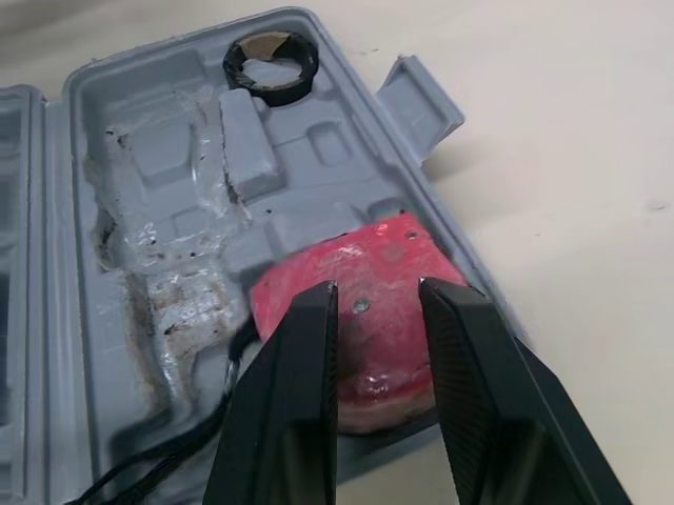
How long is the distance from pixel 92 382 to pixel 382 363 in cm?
8.4

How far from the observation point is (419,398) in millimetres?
103

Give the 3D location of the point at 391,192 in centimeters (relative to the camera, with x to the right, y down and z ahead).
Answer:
(1.9, -2.2, 15.1)

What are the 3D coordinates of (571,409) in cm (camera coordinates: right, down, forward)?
(3.4, 2.3, 6.1)

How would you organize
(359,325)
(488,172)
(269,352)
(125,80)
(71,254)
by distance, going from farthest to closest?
(125,80) → (488,172) → (71,254) → (359,325) → (269,352)

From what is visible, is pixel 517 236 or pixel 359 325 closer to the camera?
pixel 359 325

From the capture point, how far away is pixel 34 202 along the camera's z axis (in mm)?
155

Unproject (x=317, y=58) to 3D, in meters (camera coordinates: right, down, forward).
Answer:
(-0.010, -0.090, 0.191)

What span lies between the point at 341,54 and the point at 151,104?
0.09 meters

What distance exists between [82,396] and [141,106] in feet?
0.45

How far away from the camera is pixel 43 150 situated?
170mm

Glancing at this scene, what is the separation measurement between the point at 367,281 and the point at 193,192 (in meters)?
0.09

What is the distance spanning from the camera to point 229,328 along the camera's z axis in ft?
0.43

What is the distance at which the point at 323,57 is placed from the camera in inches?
7.48

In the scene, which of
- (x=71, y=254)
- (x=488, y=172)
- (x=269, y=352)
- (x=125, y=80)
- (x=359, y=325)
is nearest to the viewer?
(x=269, y=352)

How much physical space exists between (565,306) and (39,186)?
19.6cm

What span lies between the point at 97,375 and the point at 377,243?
92mm

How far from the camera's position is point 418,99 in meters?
0.15

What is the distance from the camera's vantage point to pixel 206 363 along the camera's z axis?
0.13 meters

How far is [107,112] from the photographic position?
19.5 centimetres

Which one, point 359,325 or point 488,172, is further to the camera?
point 488,172

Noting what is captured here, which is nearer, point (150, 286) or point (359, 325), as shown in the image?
point (359, 325)

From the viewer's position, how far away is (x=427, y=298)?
9.6 cm
